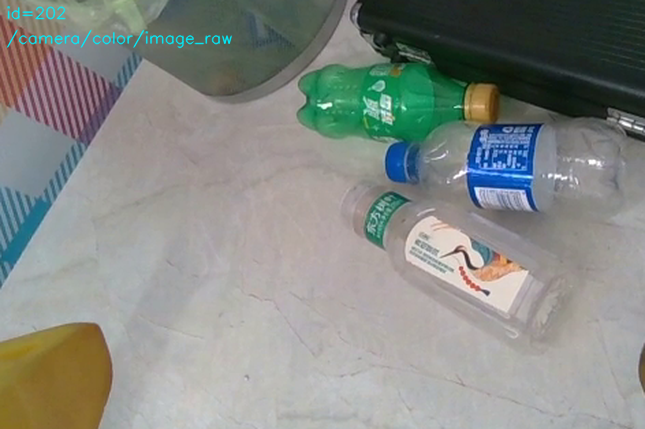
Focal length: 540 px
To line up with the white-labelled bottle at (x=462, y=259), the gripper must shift right.
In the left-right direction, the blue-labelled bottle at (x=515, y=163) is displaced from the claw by 3.5 inches right.
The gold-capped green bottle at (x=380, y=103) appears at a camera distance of 15.4 inches.
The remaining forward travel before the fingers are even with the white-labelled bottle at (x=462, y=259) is 7.2 inches.
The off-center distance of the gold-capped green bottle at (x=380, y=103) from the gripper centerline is 0.3 inches right.
